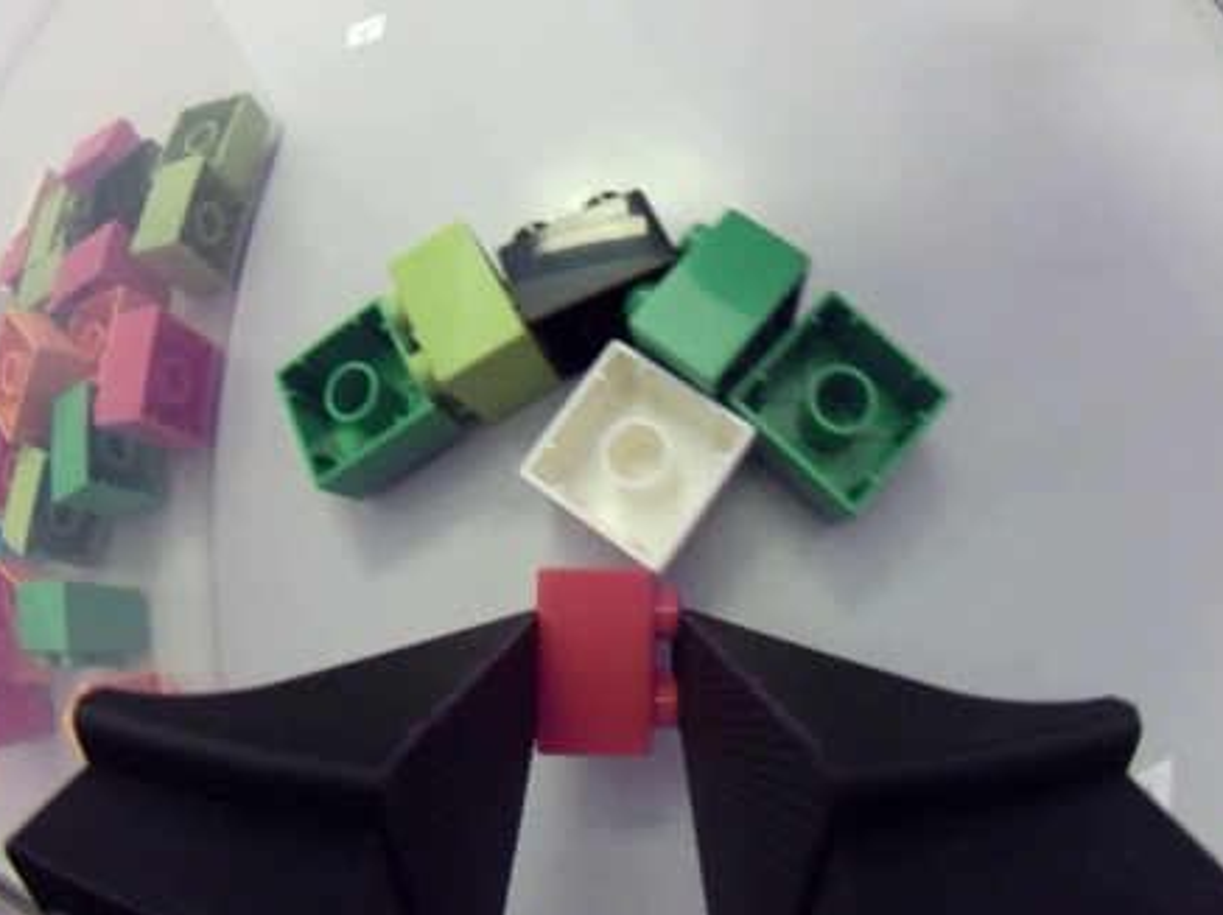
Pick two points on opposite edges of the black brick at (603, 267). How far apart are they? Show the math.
Physical size ≈ 3.1 cm
Edges: (525, 317), (662, 230)
Size in the image = √((662 − 525)² + (317 − 230)²) = 162 px
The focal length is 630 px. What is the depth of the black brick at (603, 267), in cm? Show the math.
Distance = focal length × physical size ÷ size in the image = 630 × 3.1 ÷ 162 = 12.1 cm
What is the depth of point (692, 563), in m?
0.131
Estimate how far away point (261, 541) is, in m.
0.148
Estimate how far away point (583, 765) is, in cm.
12.5
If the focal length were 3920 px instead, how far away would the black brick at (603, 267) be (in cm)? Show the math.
Distance = focal length × physical size ÷ size in the image = 3920 × 3.1 ÷ 162 = 75.0 cm
